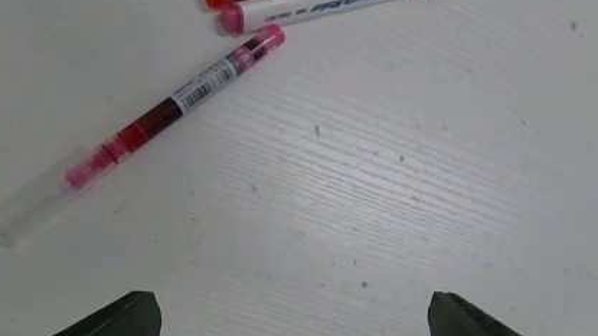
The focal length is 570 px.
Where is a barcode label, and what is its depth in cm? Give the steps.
Location: (218, 75)
Edge pixels: (178, 104), (233, 65)
Apparent size = sqrt((233 - 178)**2 + (104 - 65)**2) = 67 px
True size ~ 2.9 cm
Depth = focal length * true size / apparent size = 570 * 2.9 / 67 = 24.7 cm
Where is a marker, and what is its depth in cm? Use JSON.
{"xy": [55, 189], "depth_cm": 21.8}
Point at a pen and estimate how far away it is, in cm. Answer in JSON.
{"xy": [299, 6], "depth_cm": 25.1}
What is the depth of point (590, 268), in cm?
29.7
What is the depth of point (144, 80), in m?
0.232
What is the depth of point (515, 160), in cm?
28.7
